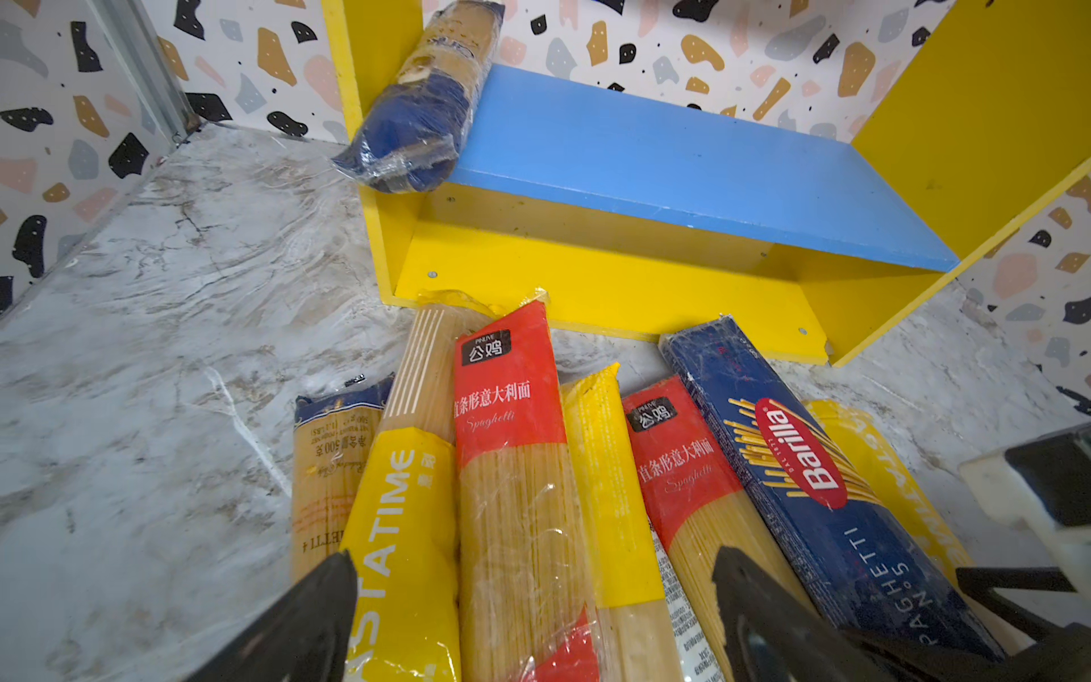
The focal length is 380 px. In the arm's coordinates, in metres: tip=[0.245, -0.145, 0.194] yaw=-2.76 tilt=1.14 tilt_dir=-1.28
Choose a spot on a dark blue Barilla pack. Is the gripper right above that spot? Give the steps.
Dark blue Barilla pack: at (877, 588)
Spot straight below the gripper: (484, 633)
Error right in the picture ≈ 0.229 m
Error up in the picture ≈ 0.019 m
Picture right, in the arm's axes = (cos(yaw), sin(yaw)) = (cos(-2.76), sin(-2.76)) = (-0.928, -0.372)
Picture up, in the arm's axes = (-sin(yaw), cos(yaw)) = (0.372, -0.928)
Move = error right × picture right + error up × picture up = 0.229 × (-0.928, -0.372) + 0.019 × (0.372, -0.928) = (-0.205, -0.103) m
New position = tip + move = (0.245, -0.145) + (-0.205, -0.103) = (0.040, -0.248) m
Length of the move = √((-0.205)² + (-0.103)²) = 0.229 m
Lined up (within 0.02 m)? 0.229 ≥ 0.02, so no
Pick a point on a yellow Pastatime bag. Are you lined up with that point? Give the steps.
Yellow Pastatime bag: at (399, 543)
Spot straight below the gripper: (484, 633)
Error right in the picture ≈ -0.050 m
Error up in the picture ≈ 0.038 m
Picture right, in the arm's axes = (cos(yaw), sin(yaw)) = (cos(-2.76), sin(-2.76)) = (-0.928, -0.372)
Picture up, in the arm's axes = (-sin(yaw), cos(yaw)) = (0.372, -0.928)
Move = error right × picture right + error up × picture up = -0.050 × (-0.928, -0.372) + 0.038 × (0.372, -0.928) = (0.061, -0.017) m
New position = tip + move = (0.245, -0.145) + (0.061, -0.017) = (0.306, -0.162) m
Length of the move = √(0.061² + (-0.017)²) = 0.063 m
Lined up (within 0.02 m)? 0.063 ≥ 0.02, so no
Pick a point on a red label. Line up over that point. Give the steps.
Red label: at (804, 460)
Spot straight below the gripper: (484, 633)
Error right in the picture ≈ 0.218 m
Error up in the picture ≈ 0.094 m
Picture right, in the arm's axes = (cos(yaw), sin(yaw)) = (cos(-2.76), sin(-2.76)) = (-0.928, -0.372)
Picture up, in the arm's axes = (-sin(yaw), cos(yaw)) = (0.372, -0.928)
Move = error right × picture right + error up × picture up = 0.218 × (-0.928, -0.372) + 0.094 × (0.372, -0.928) = (-0.167, -0.168) m
New position = tip + move = (0.245, -0.145) + (-0.167, -0.168) = (0.078, -0.313) m
Length of the move = √((-0.167)² + (-0.168)²) = 0.237 m
Lined up before moving (within 0.02 m)? 0.237 ≥ 0.02, so no
